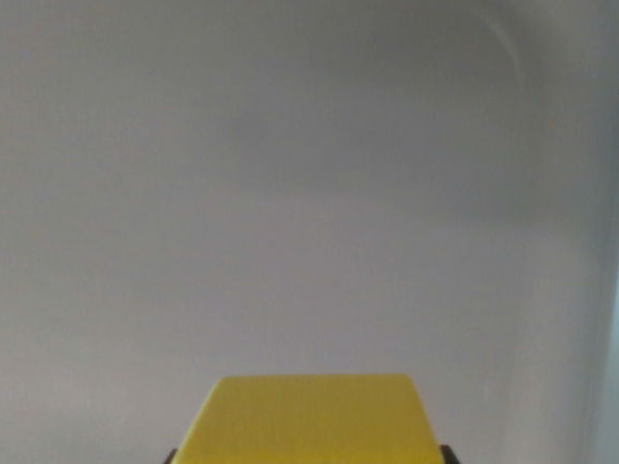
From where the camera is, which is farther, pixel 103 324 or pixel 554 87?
pixel 103 324

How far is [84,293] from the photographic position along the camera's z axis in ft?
0.944

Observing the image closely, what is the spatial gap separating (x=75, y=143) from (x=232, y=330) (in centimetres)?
10.5

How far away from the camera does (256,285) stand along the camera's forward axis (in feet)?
0.930

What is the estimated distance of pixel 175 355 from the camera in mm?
289

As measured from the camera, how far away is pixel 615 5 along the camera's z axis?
257 millimetres

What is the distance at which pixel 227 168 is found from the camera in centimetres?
27.8

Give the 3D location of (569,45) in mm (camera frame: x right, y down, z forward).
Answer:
(104, -74, 263)

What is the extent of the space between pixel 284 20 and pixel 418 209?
0.095m

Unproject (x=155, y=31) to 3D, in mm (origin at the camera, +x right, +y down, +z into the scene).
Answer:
(-64, -83, 272)

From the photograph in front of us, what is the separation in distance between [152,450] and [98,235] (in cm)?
10.0

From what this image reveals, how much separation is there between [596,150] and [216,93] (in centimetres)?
15.7

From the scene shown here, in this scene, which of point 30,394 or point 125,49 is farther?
point 30,394

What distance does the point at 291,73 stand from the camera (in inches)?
10.70

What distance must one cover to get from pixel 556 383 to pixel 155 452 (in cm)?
18.0

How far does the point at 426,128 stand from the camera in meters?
0.272

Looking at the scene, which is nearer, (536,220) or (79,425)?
(536,220)

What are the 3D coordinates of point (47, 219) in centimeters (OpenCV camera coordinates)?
(-11.3, -0.5, 28.4)

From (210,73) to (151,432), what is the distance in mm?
160

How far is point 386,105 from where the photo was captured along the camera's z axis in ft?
0.890

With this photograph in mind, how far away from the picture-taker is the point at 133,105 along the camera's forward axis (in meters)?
0.277
